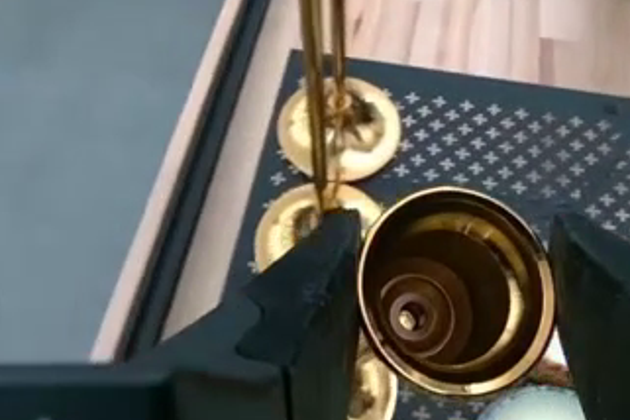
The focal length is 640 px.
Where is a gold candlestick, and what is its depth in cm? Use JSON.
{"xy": [456, 295], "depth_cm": 11.3}
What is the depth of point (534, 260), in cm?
10.5
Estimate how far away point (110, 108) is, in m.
1.50
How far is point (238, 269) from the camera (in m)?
0.31
